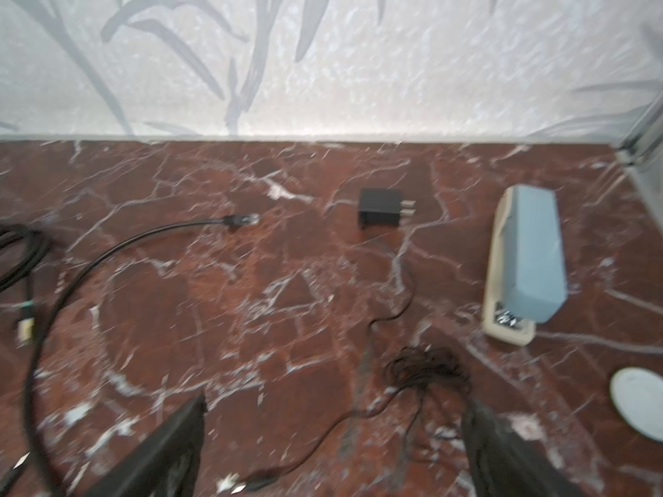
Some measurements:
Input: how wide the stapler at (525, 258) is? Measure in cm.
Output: 6.9 centimetres
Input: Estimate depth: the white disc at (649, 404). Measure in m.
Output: 0.213 metres
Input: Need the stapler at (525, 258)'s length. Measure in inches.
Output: 5.6 inches
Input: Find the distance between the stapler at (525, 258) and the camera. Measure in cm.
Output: 22.3 centimetres
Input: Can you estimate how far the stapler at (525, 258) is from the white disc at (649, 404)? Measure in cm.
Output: 13.7 centimetres
